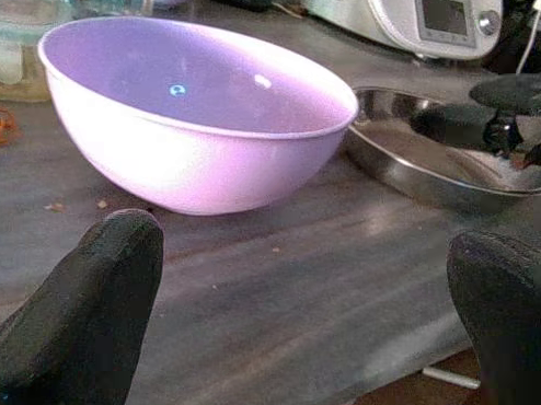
(1) Determine the additional camera distance of point 401,10 over point 69,62.
Solution: Point 401,10 is farther from the camera than point 69,62 by 0.403 metres.
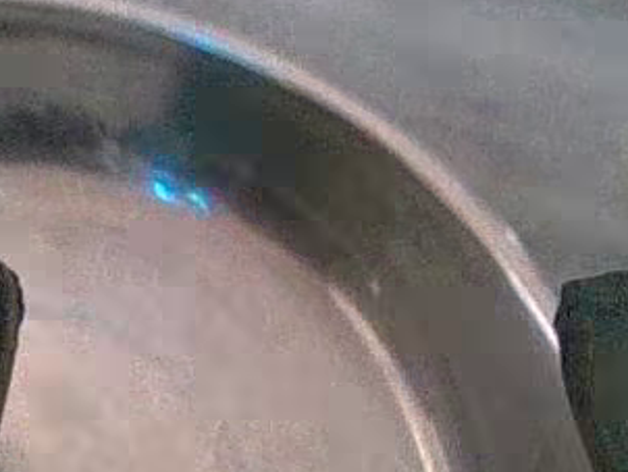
(2) Determine the additional camera distance of point 562,248 over point 163,28.
Solution: Point 562,248 is farther from the camera than point 163,28 by 0.039 metres.
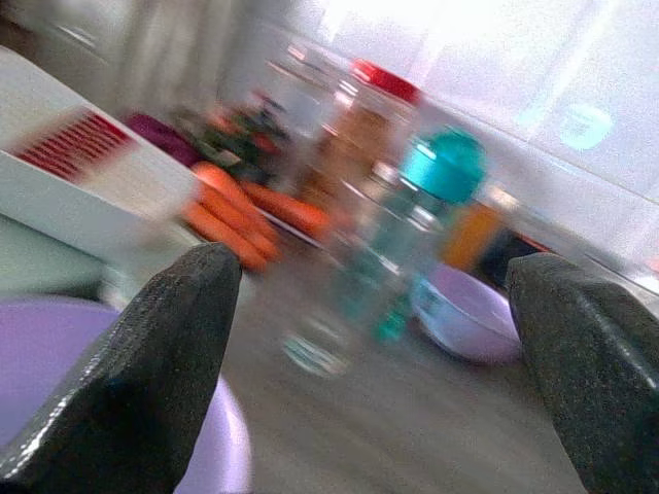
(3) Determine the additional camera distance of point 429,86 over point 280,329.
Solution: Point 429,86 is farther from the camera than point 280,329 by 0.296 metres.
